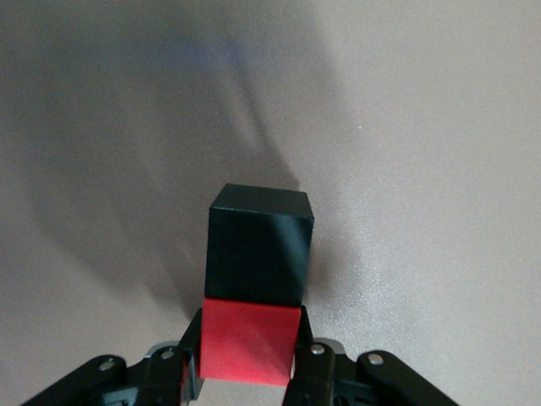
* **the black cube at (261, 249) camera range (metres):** 0.114
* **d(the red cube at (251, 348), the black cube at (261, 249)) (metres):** 0.038
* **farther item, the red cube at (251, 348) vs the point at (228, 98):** point at (228, 98)
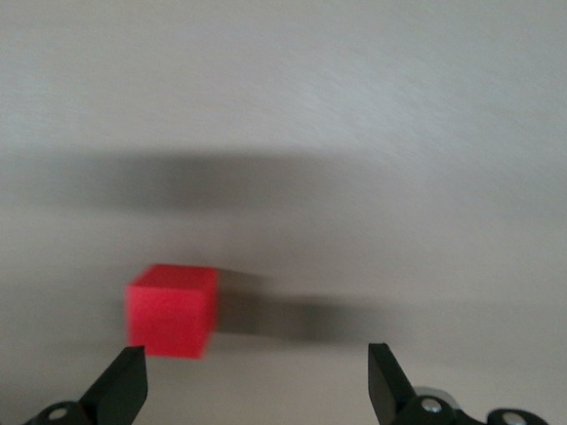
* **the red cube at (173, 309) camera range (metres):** 0.174
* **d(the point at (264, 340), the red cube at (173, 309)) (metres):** 0.063
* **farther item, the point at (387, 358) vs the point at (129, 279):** point at (129, 279)
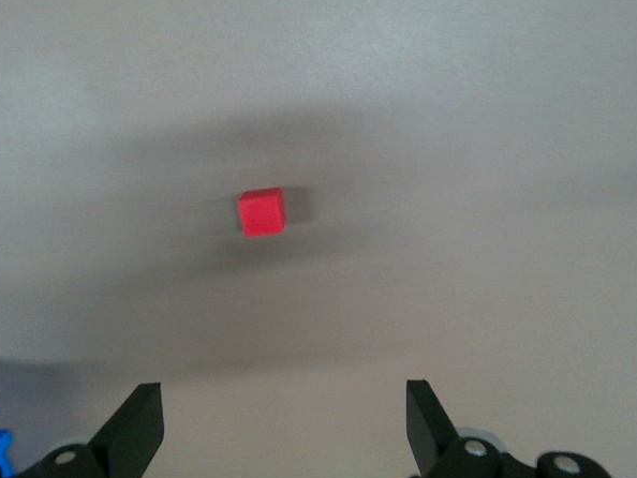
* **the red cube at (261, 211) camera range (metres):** 0.368
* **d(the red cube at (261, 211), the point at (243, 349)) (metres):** 0.177
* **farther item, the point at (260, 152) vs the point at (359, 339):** point at (359, 339)
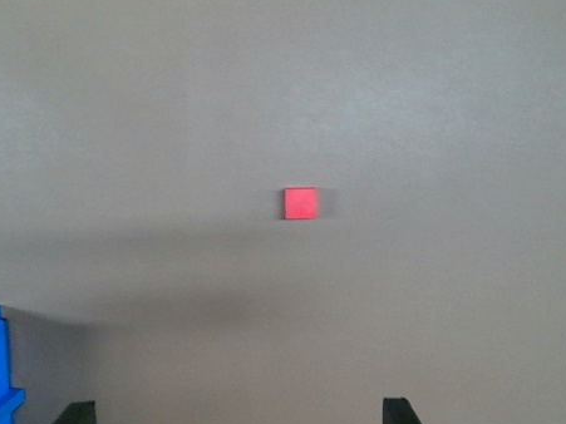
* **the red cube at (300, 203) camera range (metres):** 0.564
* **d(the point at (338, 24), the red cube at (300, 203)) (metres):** 0.210
